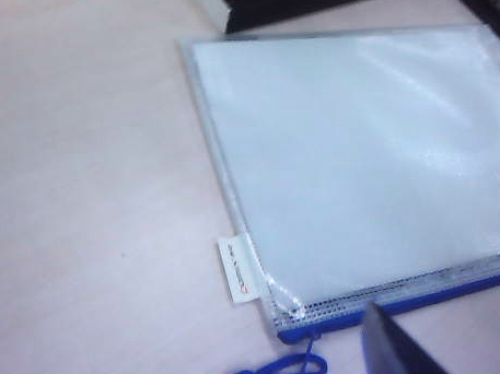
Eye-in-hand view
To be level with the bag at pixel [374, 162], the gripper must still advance 25.4 cm.
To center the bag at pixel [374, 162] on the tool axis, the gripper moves 12.7 cm to the right and 13.5 cm down.
